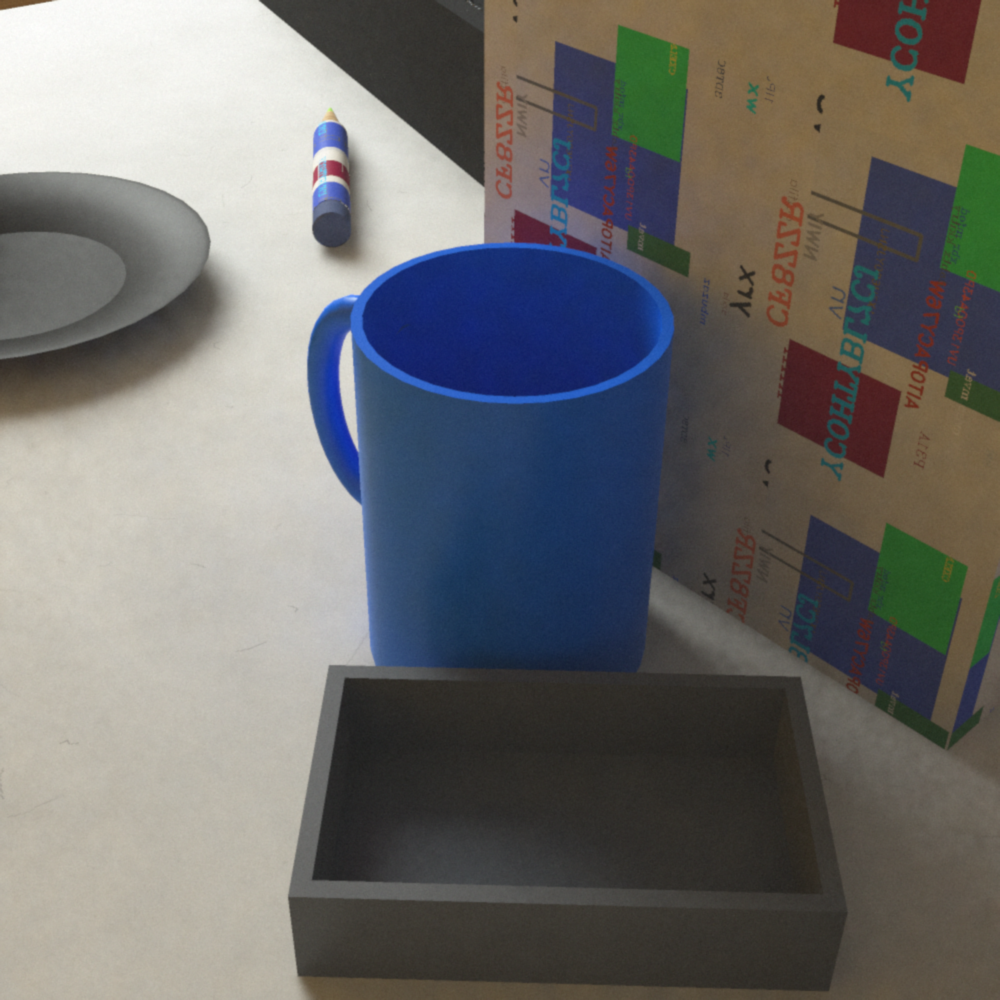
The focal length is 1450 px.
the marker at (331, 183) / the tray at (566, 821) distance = 37.6 cm
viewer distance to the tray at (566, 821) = 38.1 cm
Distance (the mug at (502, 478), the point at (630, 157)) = 10.6 cm
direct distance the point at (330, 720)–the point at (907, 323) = 17.5 cm
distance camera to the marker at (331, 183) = 66.3 cm
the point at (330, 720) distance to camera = 37.3 cm
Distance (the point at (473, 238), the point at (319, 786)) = 35.9 cm
